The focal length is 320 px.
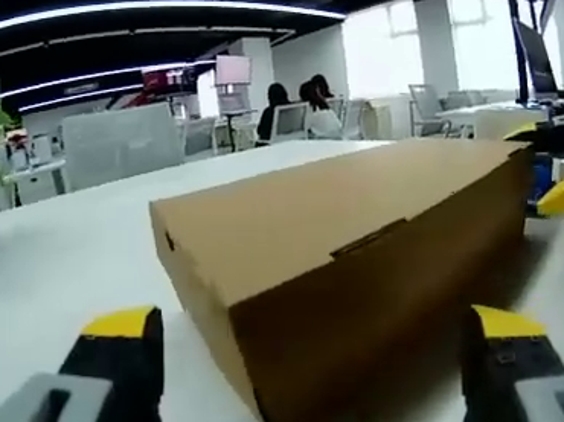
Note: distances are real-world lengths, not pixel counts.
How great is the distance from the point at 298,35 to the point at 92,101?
429.0 cm

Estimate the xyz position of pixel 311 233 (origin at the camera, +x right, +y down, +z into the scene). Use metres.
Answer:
(0.012, 0.010, 0.132)

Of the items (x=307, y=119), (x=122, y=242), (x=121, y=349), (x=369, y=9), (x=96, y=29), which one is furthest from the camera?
(x=369, y=9)

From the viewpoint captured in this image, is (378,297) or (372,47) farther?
(372,47)

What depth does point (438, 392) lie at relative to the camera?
133 millimetres

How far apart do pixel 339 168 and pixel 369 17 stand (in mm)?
5733

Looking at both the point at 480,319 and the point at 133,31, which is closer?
the point at 480,319

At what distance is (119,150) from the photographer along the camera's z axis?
3.390ft

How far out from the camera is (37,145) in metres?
3.70

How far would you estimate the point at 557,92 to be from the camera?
0.74 m

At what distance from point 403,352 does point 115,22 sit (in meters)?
5.25

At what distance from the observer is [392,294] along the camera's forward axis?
0.443 feet

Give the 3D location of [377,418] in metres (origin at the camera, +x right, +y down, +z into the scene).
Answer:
(0.044, 0.104, 0.129)

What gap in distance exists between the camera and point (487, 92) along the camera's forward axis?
11.881ft

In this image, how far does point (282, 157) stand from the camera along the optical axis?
91.1cm

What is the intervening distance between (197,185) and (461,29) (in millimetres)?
4783

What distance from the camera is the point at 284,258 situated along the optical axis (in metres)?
0.11

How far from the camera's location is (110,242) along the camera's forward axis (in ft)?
1.34

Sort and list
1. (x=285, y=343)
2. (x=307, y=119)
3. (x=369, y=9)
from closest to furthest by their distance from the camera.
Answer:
(x=285, y=343)
(x=307, y=119)
(x=369, y=9)

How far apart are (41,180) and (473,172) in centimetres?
319.7

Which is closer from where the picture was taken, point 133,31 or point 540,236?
point 540,236

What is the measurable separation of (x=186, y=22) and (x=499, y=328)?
5.64 meters

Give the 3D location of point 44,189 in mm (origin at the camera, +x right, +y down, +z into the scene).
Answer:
(-2200, -119, 2366)
